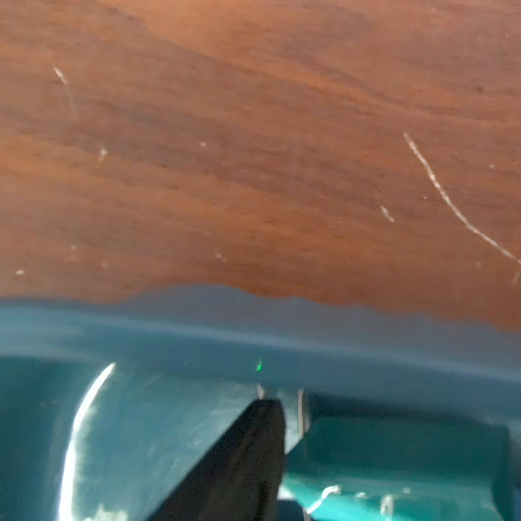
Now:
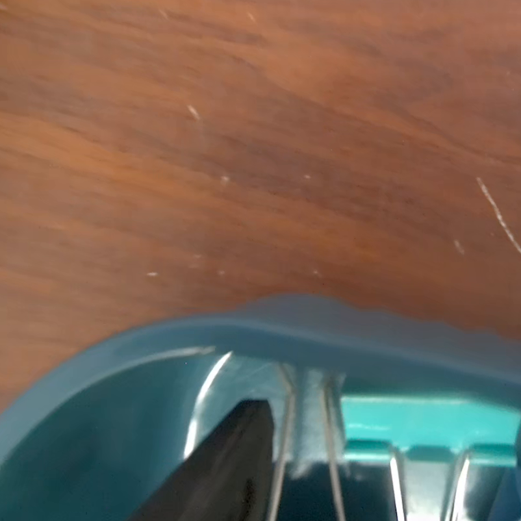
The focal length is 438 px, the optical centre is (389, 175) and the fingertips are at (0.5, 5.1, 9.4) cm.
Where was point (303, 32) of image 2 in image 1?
out of view
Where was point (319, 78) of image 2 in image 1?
[210, 27]
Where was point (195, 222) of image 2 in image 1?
[68, 206]
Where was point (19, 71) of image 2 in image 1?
out of view
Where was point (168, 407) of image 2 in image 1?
[34, 433]
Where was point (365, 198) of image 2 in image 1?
[273, 165]
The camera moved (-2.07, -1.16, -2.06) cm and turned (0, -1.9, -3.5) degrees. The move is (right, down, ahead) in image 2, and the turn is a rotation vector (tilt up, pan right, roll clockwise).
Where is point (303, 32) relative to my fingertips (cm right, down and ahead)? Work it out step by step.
In image 1: out of view, so can't triangulate
Depth by eye ≈ 14.6 cm
Right of the camera ≈ -2.9 cm
Down from the camera ≈ -4.5 cm
Offset = (right, down, depth) - fingertips = (-2.9, -4.5, 14.6) - (0.5, 5.1, 9.4) = (-3.4, -9.6, 5.2) cm
If I closed now, would that point be between the fingertips? no
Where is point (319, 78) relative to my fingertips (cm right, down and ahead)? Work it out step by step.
In image 1: (210, 27)
Lens distortion: small
Corrected for the turn = (210, 27) rotated by (0, 1.9, 3.5) degrees = (236, 19)
Parallax in x = 236 - 319 = -83 px
Pixels from centre = 236 - 389 = -153 px
Depth = (focal length · move right - pixels from centre · move ahead) / parallax = (438 · (-2.07) - (-153) · (-2.06)) / (-83) = (-906.66 - 315.18) / (-83) = -1221.84 / (-83) = 14.7 cm
Right of the camera ≈ -2.3 cm
Down from the camera ≈ -3.0 cm
Offset = (right, down, depth) - fingertips = (-2.3, -3.0, 14.7) - (0.5, 5.1, 9.4) = (-2.8, -8.1, 5.3) cm
If I closed now, would that point be between the fingertips? no
